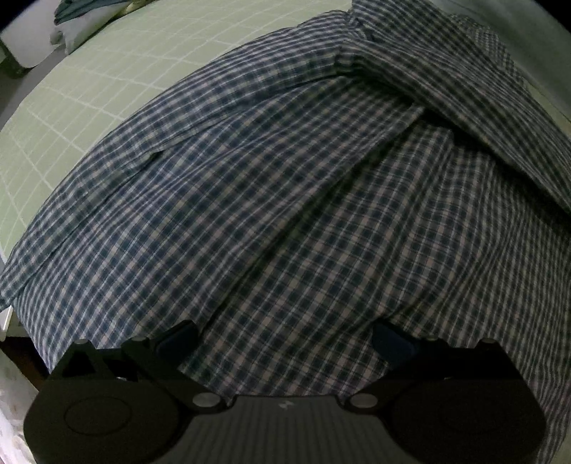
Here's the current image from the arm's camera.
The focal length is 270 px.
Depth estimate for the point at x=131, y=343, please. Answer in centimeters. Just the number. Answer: 8.4
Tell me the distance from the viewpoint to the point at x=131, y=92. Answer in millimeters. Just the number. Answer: 202
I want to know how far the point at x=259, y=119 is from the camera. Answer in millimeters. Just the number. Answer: 182
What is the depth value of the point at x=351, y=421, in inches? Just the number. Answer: 2.0
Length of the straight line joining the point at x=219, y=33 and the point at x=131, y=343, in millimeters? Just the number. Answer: 323
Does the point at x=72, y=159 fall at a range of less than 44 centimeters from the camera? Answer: Yes
